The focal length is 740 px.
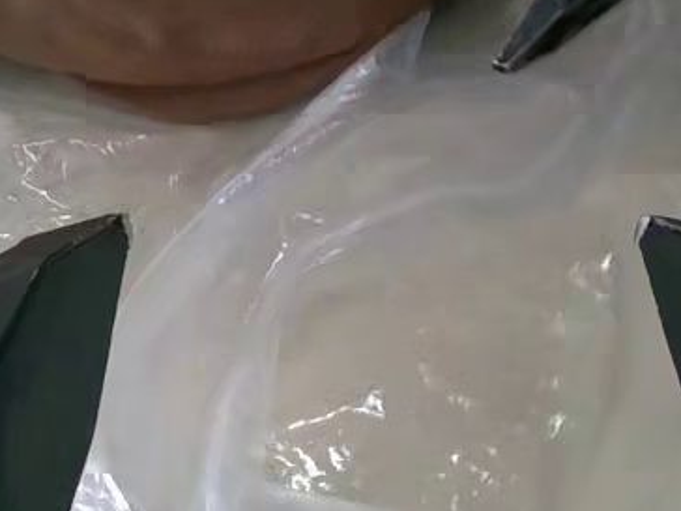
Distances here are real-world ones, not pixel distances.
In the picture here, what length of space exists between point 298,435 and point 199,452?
19 mm

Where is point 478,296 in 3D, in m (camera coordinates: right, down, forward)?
(0.030, 0.009, 0.162)

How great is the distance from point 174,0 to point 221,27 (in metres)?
0.015

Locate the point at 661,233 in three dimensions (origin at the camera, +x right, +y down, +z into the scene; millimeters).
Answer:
(43, -3, 99)

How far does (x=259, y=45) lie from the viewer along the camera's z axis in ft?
0.620

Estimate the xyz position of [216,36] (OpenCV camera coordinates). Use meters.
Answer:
(-0.032, -0.057, 0.189)

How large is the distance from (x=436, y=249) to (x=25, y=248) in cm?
10.3

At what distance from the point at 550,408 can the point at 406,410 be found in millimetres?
28

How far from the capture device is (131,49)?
18.9cm

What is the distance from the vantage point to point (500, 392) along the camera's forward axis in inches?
5.88

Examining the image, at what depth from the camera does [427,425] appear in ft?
0.481

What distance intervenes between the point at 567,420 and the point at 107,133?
5.41 inches

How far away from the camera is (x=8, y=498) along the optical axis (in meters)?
0.066

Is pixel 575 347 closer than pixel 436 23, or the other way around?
pixel 575 347

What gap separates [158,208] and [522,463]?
10.5cm

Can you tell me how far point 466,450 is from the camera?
0.143 metres

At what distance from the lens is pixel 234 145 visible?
19.5 cm

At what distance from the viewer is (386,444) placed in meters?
0.145

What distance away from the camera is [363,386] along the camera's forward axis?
15.2 cm
